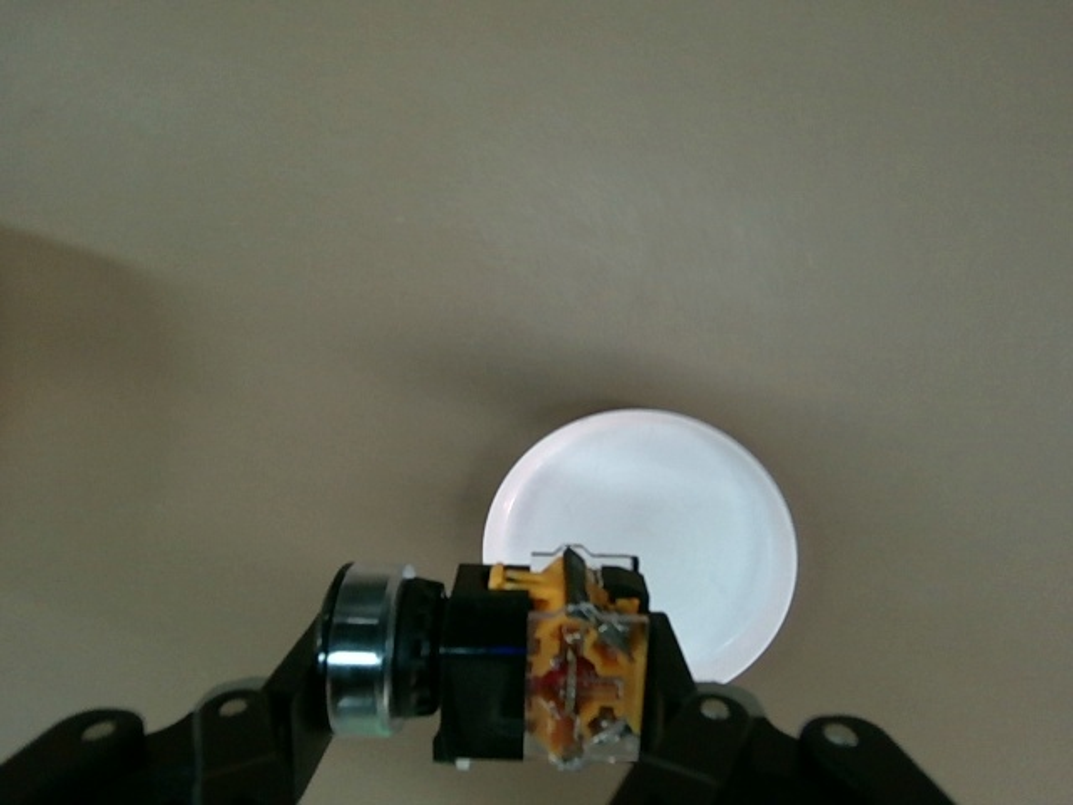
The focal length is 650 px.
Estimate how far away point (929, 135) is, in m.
0.342
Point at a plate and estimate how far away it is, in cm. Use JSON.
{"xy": [671, 520], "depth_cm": 39.4}
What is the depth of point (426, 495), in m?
0.415
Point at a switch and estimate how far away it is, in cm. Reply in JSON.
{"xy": [503, 663], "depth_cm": 12.4}
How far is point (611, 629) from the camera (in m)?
0.126
